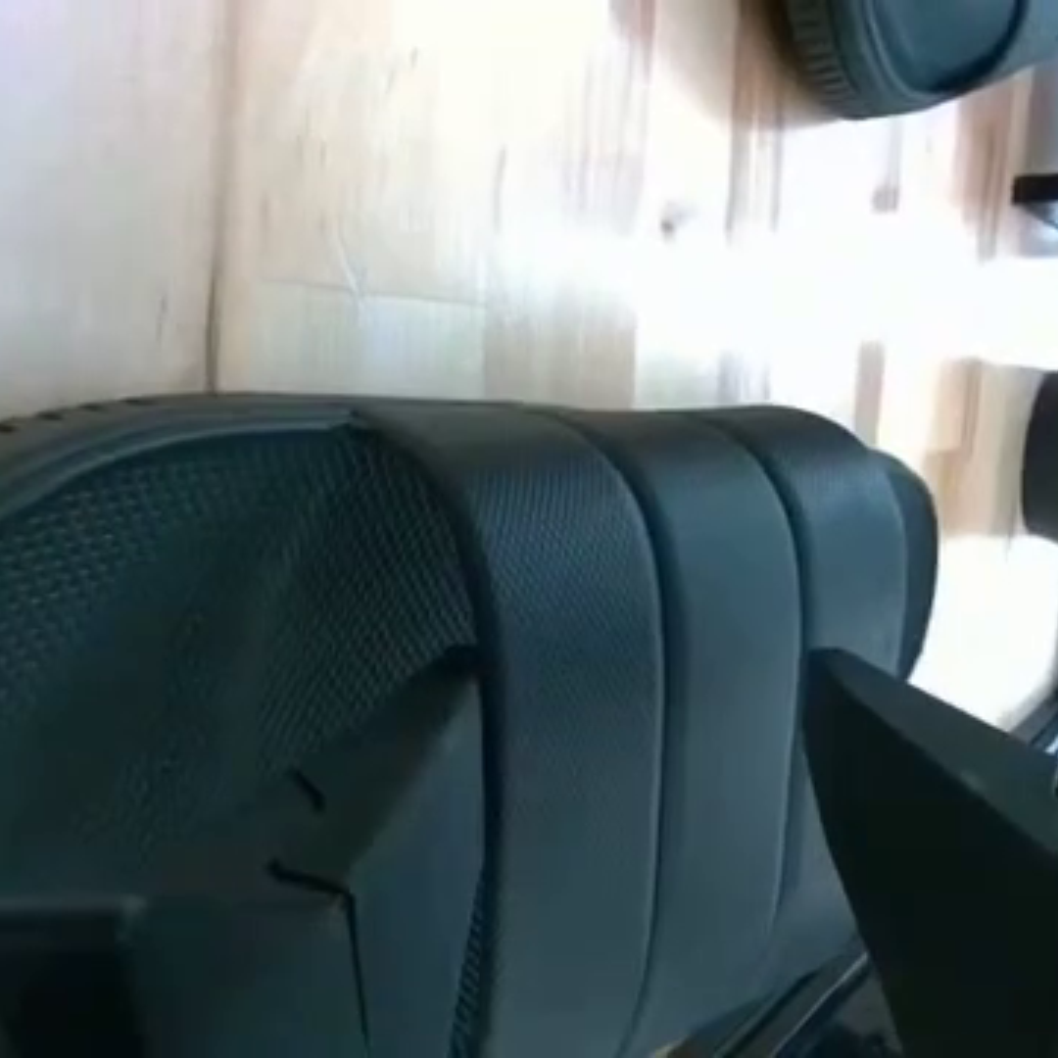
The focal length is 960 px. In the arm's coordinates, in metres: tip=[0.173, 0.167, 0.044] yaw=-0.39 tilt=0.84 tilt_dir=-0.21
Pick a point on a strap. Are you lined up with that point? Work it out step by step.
Strap: pixel (615, 559)
Where the gripper would land if lowered straight down: (581, 653)
Offset right in the picture: about 0.008 m
Offset up in the picture: about 0.010 m
Picture right, in the arm's axes = (cos(yaw), sin(yaw)) = (cos(-0.39), sin(-0.39)) = (0.925, -0.380)
Picture up, in the arm's axes = (-sin(yaw), cos(yaw)) = (0.380, 0.925)
Move = offset right * picture right + offset up * picture up = 0.008 * (0.925, -0.380) + 0.010 * (0.380, 0.925) = (0.011, 0.006) m
Target = tip + move = (0.173, 0.167) + (0.011, 0.006) = (0.184, 0.173) m
Distance to move = sqrt(0.011^2 + 0.006^2) = 0.013 m
Lined up (within 0.02 m)? 0.013 < 0.02, so yes
